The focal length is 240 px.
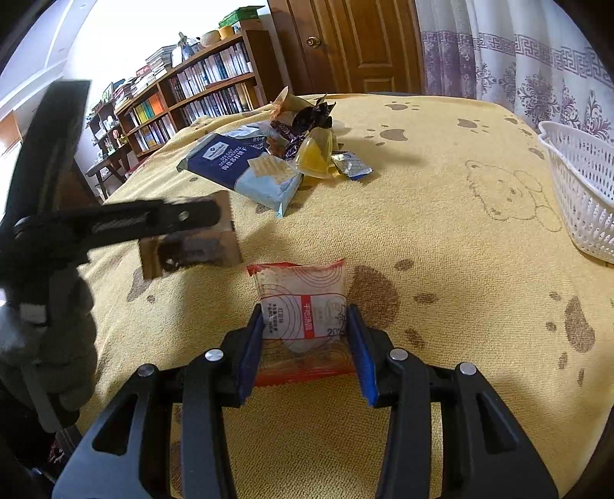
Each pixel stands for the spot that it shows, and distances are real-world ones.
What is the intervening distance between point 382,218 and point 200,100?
1.64 meters

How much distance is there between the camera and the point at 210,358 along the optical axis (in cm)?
7.3

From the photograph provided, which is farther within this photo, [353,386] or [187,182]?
[187,182]

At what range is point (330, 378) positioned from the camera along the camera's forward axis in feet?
0.35

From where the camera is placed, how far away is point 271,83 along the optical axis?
1081 mm

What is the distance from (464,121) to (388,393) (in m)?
0.40

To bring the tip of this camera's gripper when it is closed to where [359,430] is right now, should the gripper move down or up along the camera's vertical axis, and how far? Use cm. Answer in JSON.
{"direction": "down", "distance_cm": 4.9}

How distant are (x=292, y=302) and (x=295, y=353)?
0.98 inches

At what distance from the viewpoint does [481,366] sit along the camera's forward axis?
0.284ft

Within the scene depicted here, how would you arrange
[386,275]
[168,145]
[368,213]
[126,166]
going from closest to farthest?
[386,275] → [368,213] → [168,145] → [126,166]

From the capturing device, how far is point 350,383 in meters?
0.10

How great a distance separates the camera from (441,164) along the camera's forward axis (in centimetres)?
20.4

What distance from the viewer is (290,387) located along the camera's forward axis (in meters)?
0.11

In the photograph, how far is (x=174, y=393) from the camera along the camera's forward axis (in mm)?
60

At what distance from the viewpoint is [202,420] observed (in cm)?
4.6

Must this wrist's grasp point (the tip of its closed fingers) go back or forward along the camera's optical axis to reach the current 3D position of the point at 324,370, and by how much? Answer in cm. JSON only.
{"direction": "back", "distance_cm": 2.8}

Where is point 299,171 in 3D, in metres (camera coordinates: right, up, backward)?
(-0.005, 0.075, -0.216)

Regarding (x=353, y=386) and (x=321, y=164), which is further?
(x=321, y=164)

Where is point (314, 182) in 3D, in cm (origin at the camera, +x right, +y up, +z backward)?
(1.0, 6.7, -22.4)

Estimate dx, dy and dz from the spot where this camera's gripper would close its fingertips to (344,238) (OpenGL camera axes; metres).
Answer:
(0.027, 0.045, -0.039)

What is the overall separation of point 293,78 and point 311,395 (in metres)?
1.54

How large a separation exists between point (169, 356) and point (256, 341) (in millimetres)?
93

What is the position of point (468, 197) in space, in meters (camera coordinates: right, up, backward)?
(0.143, 0.047, -0.165)

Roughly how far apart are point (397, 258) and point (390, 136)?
0.652 feet

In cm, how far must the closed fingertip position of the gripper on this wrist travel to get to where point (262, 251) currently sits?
7.0

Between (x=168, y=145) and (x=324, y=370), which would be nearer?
(x=324, y=370)

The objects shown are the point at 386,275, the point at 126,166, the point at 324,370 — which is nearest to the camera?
the point at 324,370
